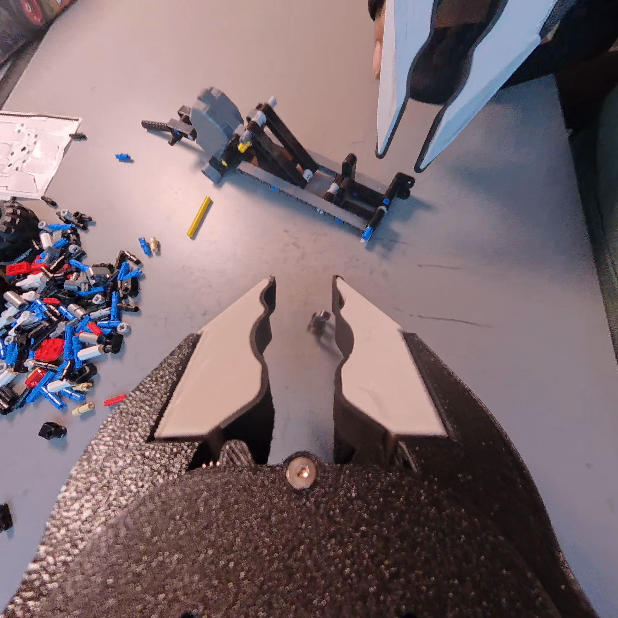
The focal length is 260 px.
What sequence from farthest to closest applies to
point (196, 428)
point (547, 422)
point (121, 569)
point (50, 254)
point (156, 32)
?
point (156, 32)
point (50, 254)
point (547, 422)
point (196, 428)
point (121, 569)

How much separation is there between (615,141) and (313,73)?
9.56 inches

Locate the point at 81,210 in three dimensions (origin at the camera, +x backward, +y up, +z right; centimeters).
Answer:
(-24.3, 9.2, -21.3)

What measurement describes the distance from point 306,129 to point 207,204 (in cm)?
11.2

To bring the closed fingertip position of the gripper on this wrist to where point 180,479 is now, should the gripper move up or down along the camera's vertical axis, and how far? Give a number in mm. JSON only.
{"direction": "down", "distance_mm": 48}

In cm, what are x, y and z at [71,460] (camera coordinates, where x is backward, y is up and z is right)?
(-17.4, -10.2, -15.9)

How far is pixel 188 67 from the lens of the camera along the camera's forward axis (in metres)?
0.284

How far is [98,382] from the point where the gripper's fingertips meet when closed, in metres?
0.171

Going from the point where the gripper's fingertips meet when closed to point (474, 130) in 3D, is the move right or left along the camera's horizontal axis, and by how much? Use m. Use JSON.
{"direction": "right", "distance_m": 0.132}

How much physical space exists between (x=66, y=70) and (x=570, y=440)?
594 millimetres

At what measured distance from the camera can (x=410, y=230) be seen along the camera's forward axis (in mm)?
190

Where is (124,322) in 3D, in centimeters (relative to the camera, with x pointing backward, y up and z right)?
(-20.1, -1.0, -14.3)

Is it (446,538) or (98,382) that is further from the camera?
(98,382)

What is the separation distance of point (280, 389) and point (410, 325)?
0.095 meters

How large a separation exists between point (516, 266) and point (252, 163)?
0.681 ft

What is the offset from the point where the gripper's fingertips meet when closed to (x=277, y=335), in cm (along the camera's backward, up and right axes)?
(-2.8, -3.3, -2.2)

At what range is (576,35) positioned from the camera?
7.83 inches

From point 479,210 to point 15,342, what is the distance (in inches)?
14.44

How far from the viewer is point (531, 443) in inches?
5.57

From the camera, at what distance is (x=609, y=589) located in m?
0.120

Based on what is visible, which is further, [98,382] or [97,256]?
[97,256]

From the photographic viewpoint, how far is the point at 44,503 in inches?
6.61

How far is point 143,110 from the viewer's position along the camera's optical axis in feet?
0.897

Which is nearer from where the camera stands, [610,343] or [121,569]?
[121,569]

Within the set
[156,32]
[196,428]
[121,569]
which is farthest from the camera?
[156,32]

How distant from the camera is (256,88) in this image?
25.9 cm

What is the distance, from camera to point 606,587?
0.120 metres
